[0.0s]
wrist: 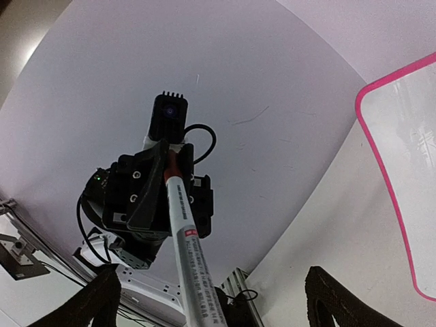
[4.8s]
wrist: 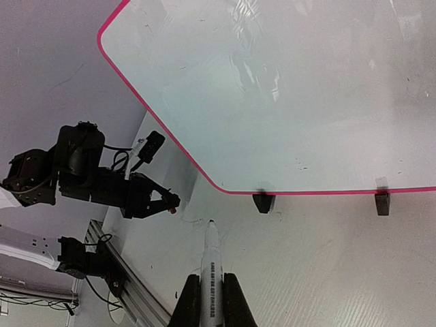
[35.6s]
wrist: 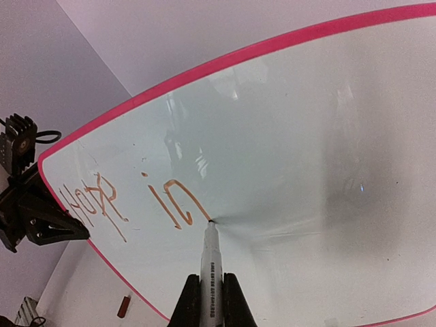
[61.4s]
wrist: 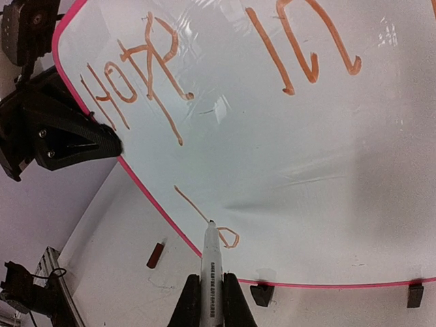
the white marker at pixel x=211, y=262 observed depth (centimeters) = 11
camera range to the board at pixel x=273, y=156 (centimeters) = 11
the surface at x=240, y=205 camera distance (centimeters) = 15
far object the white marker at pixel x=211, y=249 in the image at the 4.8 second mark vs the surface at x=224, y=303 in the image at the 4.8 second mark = white marker at pixel x=211, y=249 in the image at the 4.8 second mark
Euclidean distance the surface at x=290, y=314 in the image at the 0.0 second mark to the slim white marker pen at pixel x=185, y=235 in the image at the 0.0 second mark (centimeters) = 45
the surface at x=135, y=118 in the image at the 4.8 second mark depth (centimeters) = 74
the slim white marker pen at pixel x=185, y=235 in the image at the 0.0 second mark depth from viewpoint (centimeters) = 9
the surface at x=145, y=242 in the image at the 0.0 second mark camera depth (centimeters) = 28
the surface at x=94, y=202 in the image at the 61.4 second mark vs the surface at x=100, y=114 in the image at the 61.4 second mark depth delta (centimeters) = 44
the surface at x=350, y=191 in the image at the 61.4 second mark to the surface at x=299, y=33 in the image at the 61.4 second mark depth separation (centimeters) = 4
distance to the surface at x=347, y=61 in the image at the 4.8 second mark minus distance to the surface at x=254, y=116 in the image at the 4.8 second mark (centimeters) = -8
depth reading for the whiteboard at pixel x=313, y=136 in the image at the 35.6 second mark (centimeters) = 10
